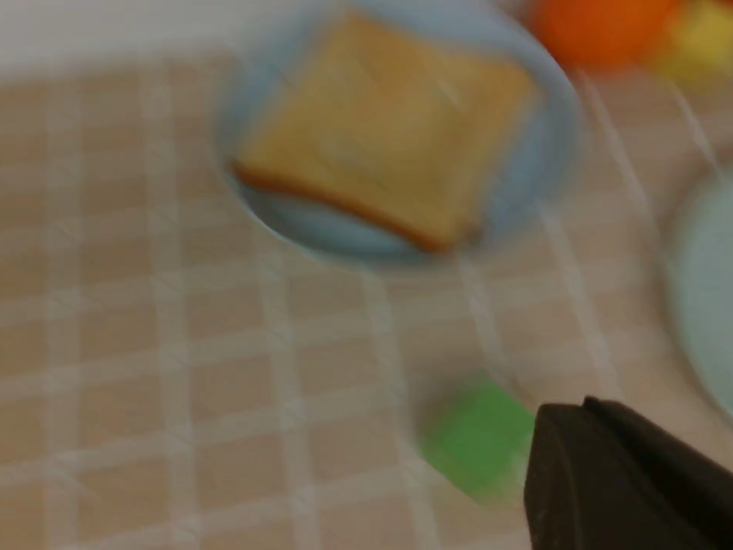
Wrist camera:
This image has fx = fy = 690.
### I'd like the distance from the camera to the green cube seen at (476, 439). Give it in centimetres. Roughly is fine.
Around 29 centimetres

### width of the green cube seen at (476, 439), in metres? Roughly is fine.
Around 0.04 metres

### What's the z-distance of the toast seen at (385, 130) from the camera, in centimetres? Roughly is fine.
Around 38 centimetres

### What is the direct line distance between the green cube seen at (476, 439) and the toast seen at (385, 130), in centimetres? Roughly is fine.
Around 18 centimetres

